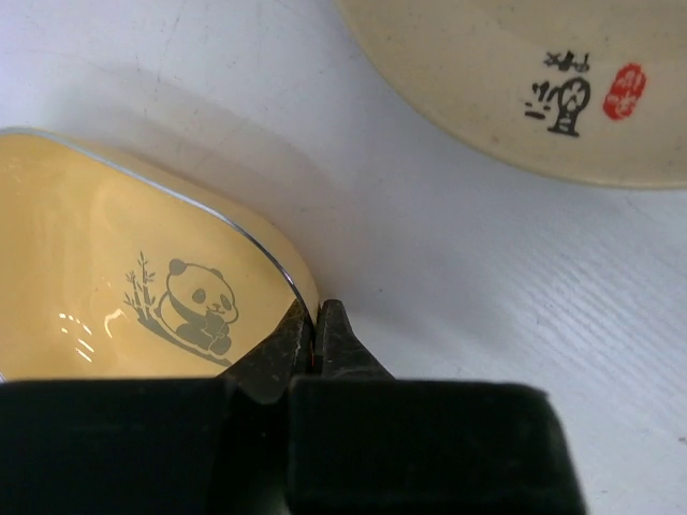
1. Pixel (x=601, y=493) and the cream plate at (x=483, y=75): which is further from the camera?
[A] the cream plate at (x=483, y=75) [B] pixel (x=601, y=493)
[B] pixel (x=601, y=493)
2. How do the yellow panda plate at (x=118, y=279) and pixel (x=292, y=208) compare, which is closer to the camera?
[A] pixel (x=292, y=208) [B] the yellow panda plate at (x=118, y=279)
[A] pixel (x=292, y=208)
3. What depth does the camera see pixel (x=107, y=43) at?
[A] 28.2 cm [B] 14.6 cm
[B] 14.6 cm
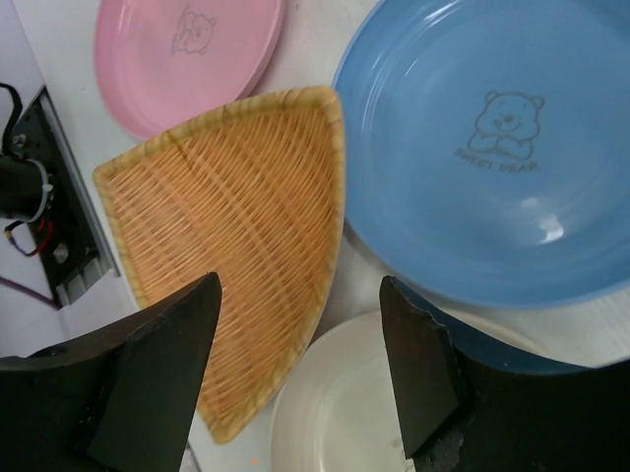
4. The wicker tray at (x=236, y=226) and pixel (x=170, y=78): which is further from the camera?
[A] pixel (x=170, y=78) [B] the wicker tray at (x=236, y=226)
[A] pixel (x=170, y=78)
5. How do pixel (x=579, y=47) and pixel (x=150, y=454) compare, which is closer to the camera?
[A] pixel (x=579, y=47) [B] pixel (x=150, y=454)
[B] pixel (x=150, y=454)
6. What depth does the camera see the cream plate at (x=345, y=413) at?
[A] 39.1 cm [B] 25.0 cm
[B] 25.0 cm
